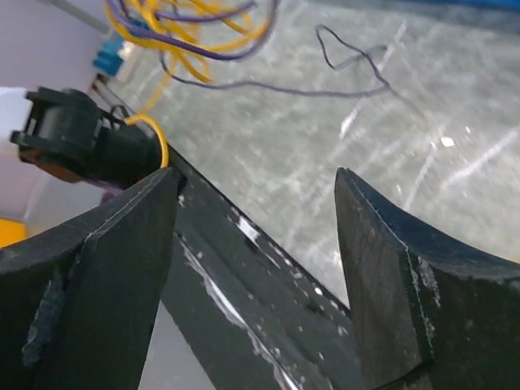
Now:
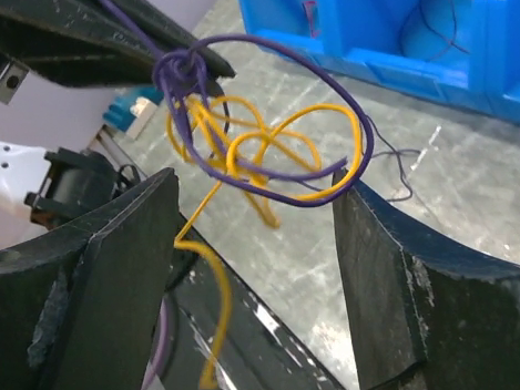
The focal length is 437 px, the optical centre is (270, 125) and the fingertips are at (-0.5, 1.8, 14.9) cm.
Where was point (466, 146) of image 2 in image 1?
[430, 37]
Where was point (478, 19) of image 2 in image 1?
out of view
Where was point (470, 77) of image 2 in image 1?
out of view
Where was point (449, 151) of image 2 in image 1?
[414, 45]
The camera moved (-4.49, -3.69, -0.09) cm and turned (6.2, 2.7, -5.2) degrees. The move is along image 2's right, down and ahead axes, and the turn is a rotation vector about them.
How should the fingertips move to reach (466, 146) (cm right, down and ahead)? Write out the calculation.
Match in image 1: (430, 37)
Lens distortion: small
Without the rotation = (430, 37) rotated by (-6.2, -2.7, 5.2) degrees = (410, 100)
Shift in x = 410 − 466 = -56 px
Pixels from centre = 410 − 270 = 140 px
Depth = (focal length × move right − pixels from centre × move ahead) ÷ shift = (437 × (-4.49) − 140 × (-0.09)) ÷ (-56) = (-1962.13 − (-12.6)) ÷ (-56) = -1949.53 ÷ (-56) = 34.8 cm
Right of the camera = (x − centre x) × depth ÷ focal length = (466 − 270) × 34.8 ÷ 437 = 15.6 cm
Down from the camera = (y − centre y) × depth ÷ focal length = (146 − 125) × 34.8 ÷ 437 = 1.7 cm
Offset = (right, down, depth) − fingertips = (15.6, 1.7, 34.8) − (-0.5, 1.8, 14.9) = (16.1, -0.1, 19.9) cm
Between the fingers? no
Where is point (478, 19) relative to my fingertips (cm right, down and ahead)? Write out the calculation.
Match in image 1: out of view, so can't triangulate
Estimated depth ≈ 28.2 cm
Right of the camera = (x − centre x) × depth ÷ focal length = (478 − 270) × 28.2 ÷ 437 = 13.4 cm
Down from the camera = (y − centre y) × depth ÷ focal length = (19 − 125) × 28.2 ÷ 437 = -6.8 cm
Offset = (right, down, depth) − fingertips = (13.4, -6.8, 28.2) − (-0.5, 1.8, 14.9) = (13.9, -8.6, 13.3) cm
Between the fingers? no
